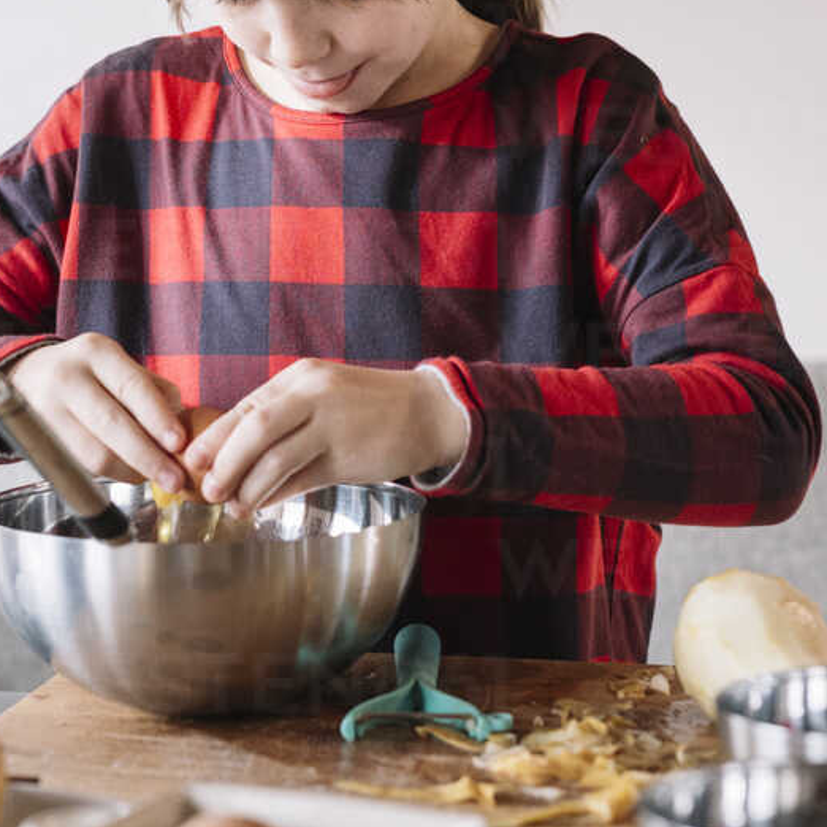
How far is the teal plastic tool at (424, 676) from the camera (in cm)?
102.4
